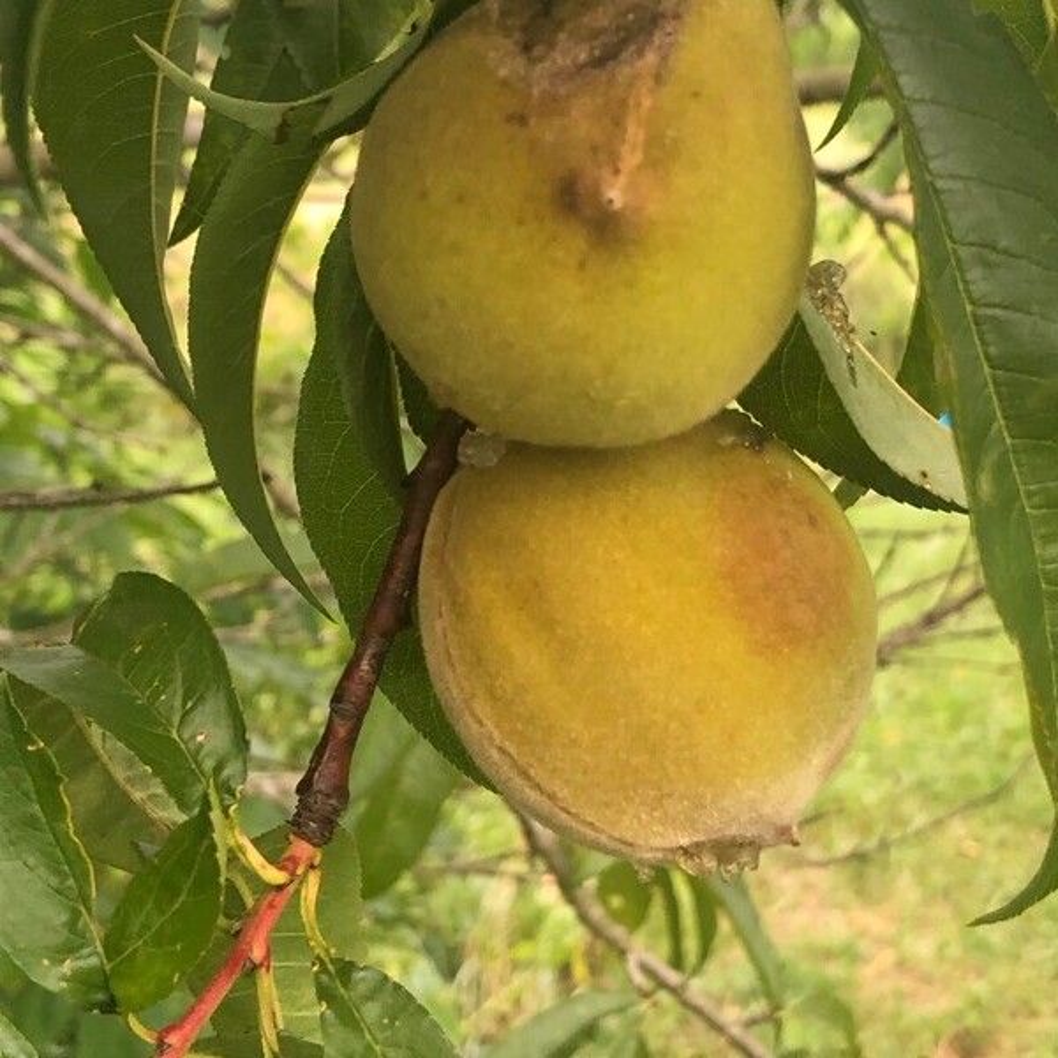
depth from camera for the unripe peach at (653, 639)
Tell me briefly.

Around 27.8 cm.

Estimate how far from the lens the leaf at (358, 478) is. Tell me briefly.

The leaf at (358, 478) sits about 34.0 cm away.

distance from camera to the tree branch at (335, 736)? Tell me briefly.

About 29.8 cm.

